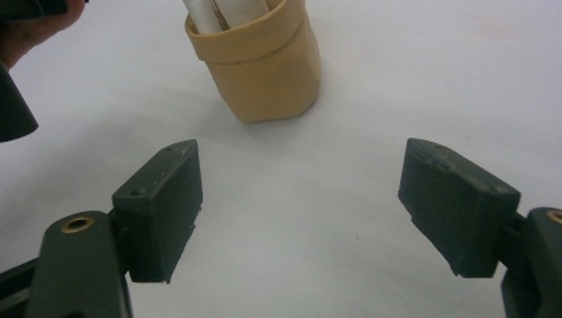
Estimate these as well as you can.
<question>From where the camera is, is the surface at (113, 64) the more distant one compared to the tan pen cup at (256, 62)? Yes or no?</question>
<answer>yes</answer>
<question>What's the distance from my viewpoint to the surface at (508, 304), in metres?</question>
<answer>0.067 m</answer>
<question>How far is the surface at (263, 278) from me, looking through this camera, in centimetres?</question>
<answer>14.8 cm</answer>
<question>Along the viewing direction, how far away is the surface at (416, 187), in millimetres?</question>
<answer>92 mm</answer>
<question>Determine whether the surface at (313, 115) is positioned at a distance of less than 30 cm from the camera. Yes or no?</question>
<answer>yes</answer>
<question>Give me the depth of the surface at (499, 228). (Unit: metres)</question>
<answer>0.070 m</answer>
